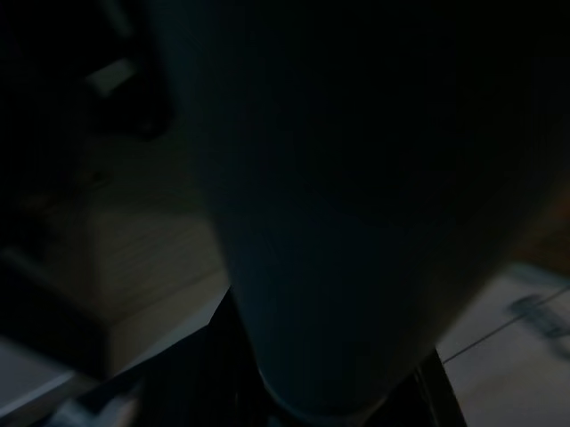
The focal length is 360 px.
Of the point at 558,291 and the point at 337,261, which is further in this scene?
the point at 558,291

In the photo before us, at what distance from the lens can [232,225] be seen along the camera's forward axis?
0.165 ft

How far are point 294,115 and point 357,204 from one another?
0.040 feet

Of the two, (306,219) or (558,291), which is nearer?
(306,219)

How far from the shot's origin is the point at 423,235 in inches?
1.65

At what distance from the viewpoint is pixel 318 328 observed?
2.09 inches

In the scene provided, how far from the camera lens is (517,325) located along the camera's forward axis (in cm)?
75.7

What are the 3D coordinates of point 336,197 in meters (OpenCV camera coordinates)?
(0.006, -0.002, 0.041)

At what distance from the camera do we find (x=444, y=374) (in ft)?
0.234

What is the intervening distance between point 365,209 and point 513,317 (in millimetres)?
913

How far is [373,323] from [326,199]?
0.021 meters

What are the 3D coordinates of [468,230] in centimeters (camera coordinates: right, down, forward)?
(2.2, 0.2, 4.2)

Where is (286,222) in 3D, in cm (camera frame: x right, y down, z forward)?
(0.1, 0.1, 4.5)

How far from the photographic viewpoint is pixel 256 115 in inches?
1.54

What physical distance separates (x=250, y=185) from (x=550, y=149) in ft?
0.111

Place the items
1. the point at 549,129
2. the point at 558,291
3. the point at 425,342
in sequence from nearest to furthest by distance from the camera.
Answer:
the point at 549,129 < the point at 425,342 < the point at 558,291

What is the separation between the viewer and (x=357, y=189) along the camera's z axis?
40mm

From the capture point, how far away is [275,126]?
0.039m

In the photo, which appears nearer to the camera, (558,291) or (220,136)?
(220,136)

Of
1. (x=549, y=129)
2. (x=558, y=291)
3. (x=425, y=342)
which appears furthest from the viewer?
(x=558, y=291)

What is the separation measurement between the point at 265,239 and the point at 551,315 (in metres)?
0.942

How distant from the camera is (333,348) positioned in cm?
5.5
